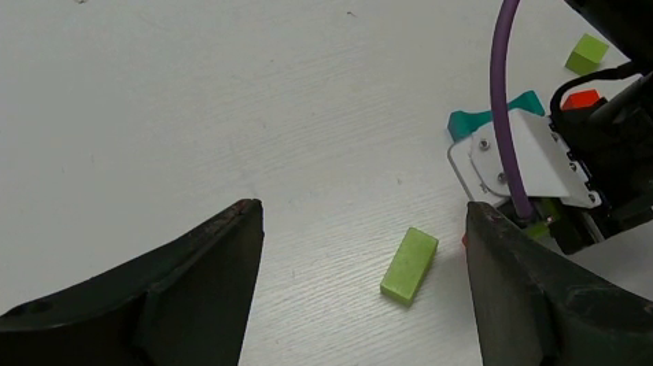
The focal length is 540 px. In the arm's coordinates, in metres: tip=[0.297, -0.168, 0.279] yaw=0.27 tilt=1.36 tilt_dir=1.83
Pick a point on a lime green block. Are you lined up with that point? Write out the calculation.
Lime green block: at (413, 258)
Where the gripper would land if it went straight down: (361, 345)
Error right in the picture ≈ 0.037 m
Error up in the picture ≈ 0.057 m
Picture right, in the arm's axes = (cos(yaw), sin(yaw)) = (cos(0.27), sin(0.27)) = (0.964, 0.267)
Picture up, in the arm's axes = (-sin(yaw), cos(yaw)) = (-0.267, 0.964)
Move = error right × picture right + error up × picture up = 0.037 × (0.964, 0.267) + 0.057 × (-0.267, 0.964) = (0.020, 0.065) m
Target = tip + move = (0.297, -0.168) + (0.020, 0.065) = (0.317, -0.103) m
Length of the move = √(0.020² + 0.065²) = 0.068 m
Lined up (within 0.02 m)? 0.068 ≥ 0.02, so no
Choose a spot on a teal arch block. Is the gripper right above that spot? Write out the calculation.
Teal arch block: at (456, 126)
Where the gripper would land if it went straight down: (361, 345)
Error right in the picture ≈ 0.074 m
Error up in the picture ≈ 0.167 m
Picture right, in the arm's axes = (cos(yaw), sin(yaw)) = (cos(0.27), sin(0.27)) = (0.964, 0.267)
Picture up, in the arm's axes = (-sin(yaw), cos(yaw)) = (-0.267, 0.964)
Move = error right × picture right + error up × picture up = 0.074 × (0.964, 0.267) + 0.167 × (-0.267, 0.964) = (0.027, 0.181) m
Target = tip + move = (0.297, -0.168) + (0.027, 0.181) = (0.324, 0.013) m
Length of the move = √(0.027² + 0.181²) = 0.183 m
Lined up (within 0.02 m)? 0.183 ≥ 0.02, so no
